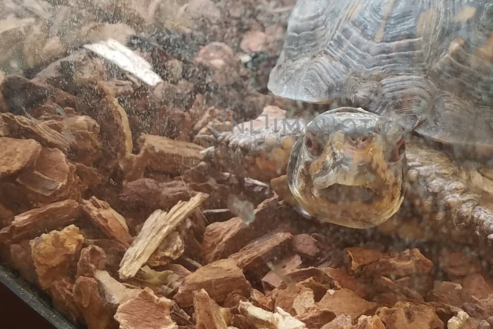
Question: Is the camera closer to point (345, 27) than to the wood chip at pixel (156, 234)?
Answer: nope

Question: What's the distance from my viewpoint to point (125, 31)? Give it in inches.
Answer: 8.7

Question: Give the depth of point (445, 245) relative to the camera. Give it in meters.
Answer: 0.211

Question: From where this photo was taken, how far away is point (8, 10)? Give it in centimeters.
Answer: 21.4

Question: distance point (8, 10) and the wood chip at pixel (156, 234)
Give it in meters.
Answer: 0.080

